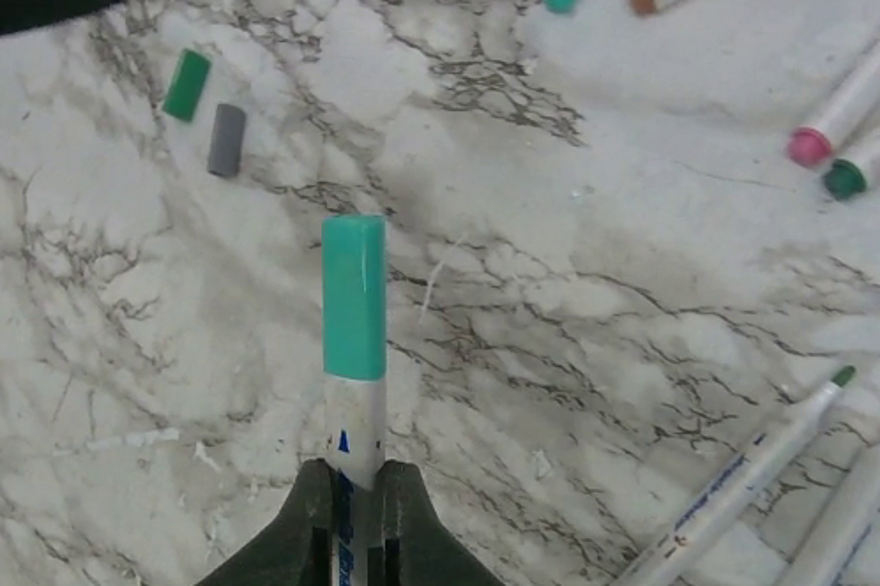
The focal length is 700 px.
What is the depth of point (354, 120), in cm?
28.9
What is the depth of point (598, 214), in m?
0.246
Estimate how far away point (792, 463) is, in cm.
21.9
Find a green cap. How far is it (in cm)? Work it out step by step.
Position in the image: (350, 242)
Endpoints: (352, 216), (355, 378)
Span in the image = √((355 - 352)² + (378 - 216)²) = 162 px
Physical span ≈ 3.0 cm
Depth = focal length × physical span / span in the image = 700 × 3.0 / 162 = 13.0 cm
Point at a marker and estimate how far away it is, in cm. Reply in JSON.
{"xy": [861, 498], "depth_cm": 21.1}
